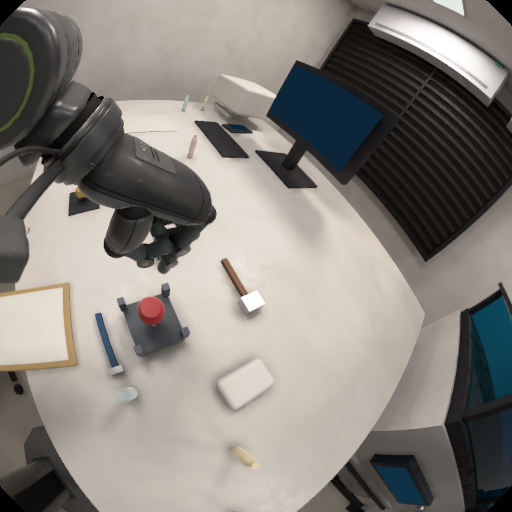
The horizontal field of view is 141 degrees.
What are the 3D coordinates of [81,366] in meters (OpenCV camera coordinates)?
(-0.405, 0.256, 0.311)

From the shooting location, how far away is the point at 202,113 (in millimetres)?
1303

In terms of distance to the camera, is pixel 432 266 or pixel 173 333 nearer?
pixel 173 333

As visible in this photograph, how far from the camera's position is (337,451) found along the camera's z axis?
40.4cm

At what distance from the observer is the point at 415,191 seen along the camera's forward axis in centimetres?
164.3

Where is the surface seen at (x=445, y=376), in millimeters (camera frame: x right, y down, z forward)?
(886, 563, 558)

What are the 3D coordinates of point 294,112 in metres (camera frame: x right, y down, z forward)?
(0.217, -0.808, 0.961)

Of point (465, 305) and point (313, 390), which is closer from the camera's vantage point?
point (313, 390)

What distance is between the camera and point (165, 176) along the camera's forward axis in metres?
0.134

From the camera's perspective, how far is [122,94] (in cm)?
131.2

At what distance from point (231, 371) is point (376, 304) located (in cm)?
74.3

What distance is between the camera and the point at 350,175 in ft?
2.939

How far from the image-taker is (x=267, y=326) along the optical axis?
0.582 meters

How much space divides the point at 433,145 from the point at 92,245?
2602 mm

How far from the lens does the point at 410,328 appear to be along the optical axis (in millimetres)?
877

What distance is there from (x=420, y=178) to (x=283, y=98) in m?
1.638

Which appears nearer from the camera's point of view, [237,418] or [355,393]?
[237,418]

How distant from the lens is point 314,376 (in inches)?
21.31

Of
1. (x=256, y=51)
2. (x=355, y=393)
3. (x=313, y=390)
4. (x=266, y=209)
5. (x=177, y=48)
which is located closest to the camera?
(x=313, y=390)

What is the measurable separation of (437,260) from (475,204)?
76.4 centimetres

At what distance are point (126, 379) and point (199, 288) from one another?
317mm

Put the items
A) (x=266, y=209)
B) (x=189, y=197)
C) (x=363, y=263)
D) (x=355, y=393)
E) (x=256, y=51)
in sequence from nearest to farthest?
(x=189, y=197)
(x=355, y=393)
(x=266, y=209)
(x=363, y=263)
(x=256, y=51)

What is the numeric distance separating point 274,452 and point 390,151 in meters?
2.553
